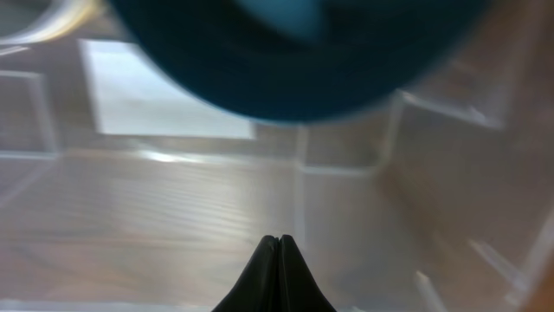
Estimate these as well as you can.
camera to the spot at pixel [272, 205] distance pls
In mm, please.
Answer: 265 mm.
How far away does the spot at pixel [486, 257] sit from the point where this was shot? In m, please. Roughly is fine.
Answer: 0.30 m.
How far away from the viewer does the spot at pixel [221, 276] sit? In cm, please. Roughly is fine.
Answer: 30 cm.
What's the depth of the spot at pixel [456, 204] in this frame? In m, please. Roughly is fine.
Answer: 0.27 m.
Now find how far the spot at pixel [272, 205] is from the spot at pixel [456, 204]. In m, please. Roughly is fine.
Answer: 0.18 m.
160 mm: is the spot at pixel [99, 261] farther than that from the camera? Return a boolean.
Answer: True
